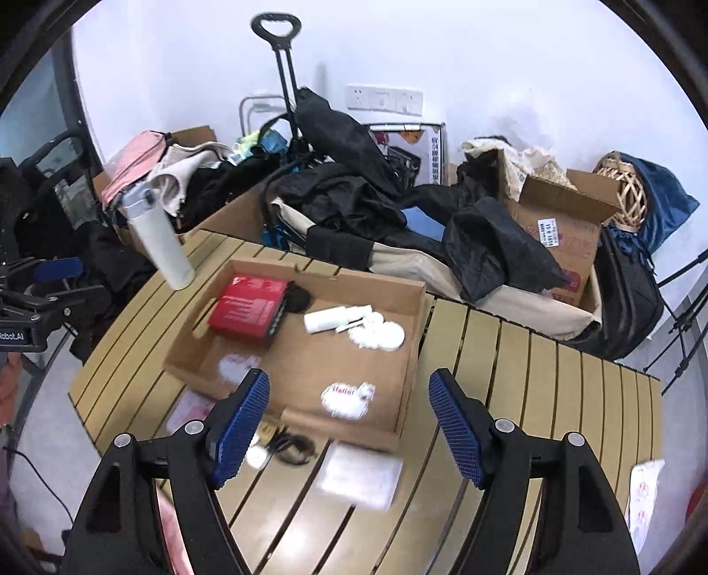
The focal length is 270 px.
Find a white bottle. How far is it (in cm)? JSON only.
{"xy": [332, 320], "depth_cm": 38.2}
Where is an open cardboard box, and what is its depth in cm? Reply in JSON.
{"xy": [412, 354], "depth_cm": 30.3}
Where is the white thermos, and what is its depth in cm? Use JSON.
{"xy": [155, 233], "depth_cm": 37.5}
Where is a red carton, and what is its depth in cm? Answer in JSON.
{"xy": [250, 304], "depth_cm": 39.0}
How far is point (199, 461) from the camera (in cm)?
5.8
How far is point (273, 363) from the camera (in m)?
0.368
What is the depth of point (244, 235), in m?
0.741
